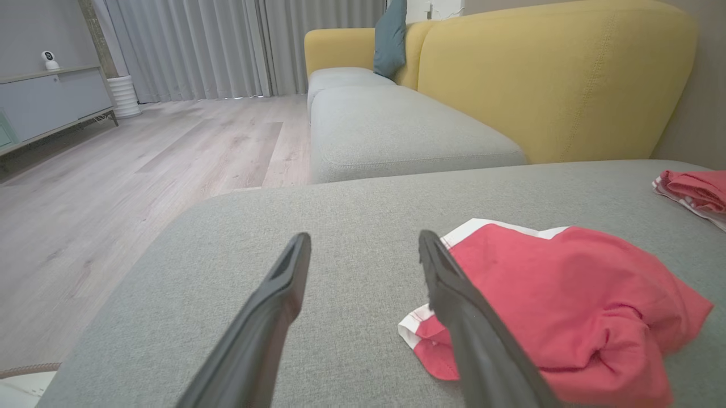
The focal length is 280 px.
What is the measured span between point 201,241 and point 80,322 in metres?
0.669

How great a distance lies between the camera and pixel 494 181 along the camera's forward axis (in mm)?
463

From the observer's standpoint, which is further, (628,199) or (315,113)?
(315,113)

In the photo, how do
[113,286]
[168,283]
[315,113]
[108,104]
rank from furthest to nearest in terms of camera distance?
1. [108,104]
2. [315,113]
3. [113,286]
4. [168,283]

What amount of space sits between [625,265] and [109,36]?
4298 millimetres

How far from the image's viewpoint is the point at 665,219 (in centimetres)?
34.9

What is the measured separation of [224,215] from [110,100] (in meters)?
2.911

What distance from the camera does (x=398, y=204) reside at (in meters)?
0.402

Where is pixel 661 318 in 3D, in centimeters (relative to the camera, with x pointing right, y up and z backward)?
(19.8, -6.8, -17.3)

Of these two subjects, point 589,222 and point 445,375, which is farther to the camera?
point 589,222

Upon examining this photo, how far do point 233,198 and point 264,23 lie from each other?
350.4 centimetres

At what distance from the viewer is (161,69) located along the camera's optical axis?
3120 mm

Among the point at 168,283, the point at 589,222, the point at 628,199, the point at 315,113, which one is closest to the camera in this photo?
the point at 168,283

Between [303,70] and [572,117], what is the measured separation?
3.395m

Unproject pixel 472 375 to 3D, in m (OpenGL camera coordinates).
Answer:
(0.025, -0.037, -0.063)

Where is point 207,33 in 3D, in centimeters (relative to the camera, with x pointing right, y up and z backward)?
(-174.5, 205.5, -301.0)

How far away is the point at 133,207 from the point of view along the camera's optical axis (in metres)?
1.170

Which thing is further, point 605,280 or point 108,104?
point 108,104

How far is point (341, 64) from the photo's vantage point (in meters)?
2.578

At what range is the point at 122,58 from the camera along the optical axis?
9.642 ft

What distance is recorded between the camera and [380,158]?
2.202 ft

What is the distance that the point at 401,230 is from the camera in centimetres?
34.5

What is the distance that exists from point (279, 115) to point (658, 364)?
2.763 m
